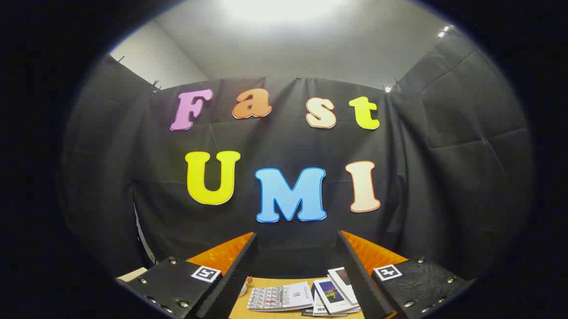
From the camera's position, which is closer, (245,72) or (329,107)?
(329,107)

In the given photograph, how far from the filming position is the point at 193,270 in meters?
0.060

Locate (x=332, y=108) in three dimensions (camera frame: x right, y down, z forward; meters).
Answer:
(0.267, -0.339, 0.850)

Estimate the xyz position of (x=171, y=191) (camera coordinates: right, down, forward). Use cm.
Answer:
(-66.7, 19.9, 76.2)

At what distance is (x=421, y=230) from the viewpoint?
17.76 inches

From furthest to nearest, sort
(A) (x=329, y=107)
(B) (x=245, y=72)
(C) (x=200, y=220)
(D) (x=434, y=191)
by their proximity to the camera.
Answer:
(B) (x=245, y=72) > (A) (x=329, y=107) > (C) (x=200, y=220) > (D) (x=434, y=191)

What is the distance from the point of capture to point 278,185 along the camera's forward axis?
0.750 metres

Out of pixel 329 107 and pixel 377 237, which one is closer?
pixel 377 237

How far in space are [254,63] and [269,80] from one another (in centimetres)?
133.9

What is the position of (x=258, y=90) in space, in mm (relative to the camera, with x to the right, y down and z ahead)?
(-160, -474, 881)

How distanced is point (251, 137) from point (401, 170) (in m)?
0.820

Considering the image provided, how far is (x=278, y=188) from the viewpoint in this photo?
0.746 metres

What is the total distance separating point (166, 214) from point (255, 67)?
2160 millimetres

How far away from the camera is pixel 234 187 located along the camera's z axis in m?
0.767

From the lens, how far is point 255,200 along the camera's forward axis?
0.747 meters

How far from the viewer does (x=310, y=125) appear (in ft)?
2.704

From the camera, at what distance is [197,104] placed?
2.873 ft

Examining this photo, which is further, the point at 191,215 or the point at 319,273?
the point at 191,215

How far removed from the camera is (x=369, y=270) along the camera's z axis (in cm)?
6.5

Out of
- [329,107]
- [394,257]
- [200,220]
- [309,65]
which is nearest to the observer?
[394,257]

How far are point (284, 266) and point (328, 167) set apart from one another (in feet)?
2.043

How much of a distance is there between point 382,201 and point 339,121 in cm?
54.7

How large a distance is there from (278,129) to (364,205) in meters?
0.619
